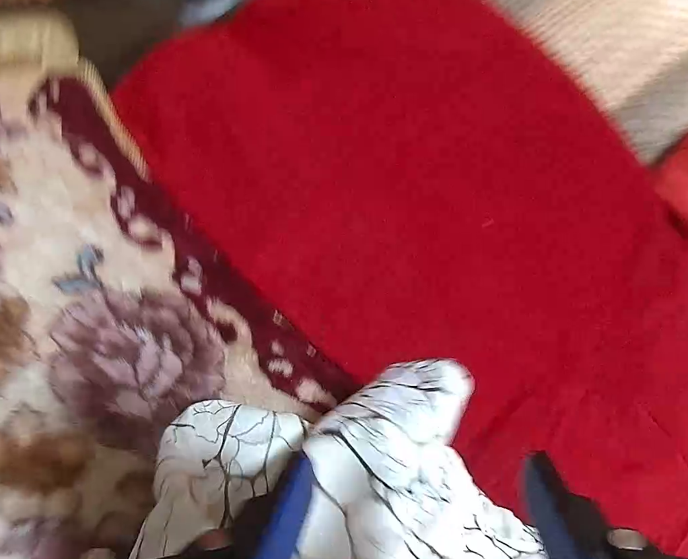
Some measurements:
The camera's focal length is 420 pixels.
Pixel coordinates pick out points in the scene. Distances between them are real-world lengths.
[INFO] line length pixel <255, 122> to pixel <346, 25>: 19.1 centimeters
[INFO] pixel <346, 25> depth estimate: 48.2 centimeters
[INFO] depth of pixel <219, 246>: 40.6 centimeters
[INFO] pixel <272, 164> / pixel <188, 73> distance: 17.8 centimeters
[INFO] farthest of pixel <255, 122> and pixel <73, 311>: pixel <255, 122>
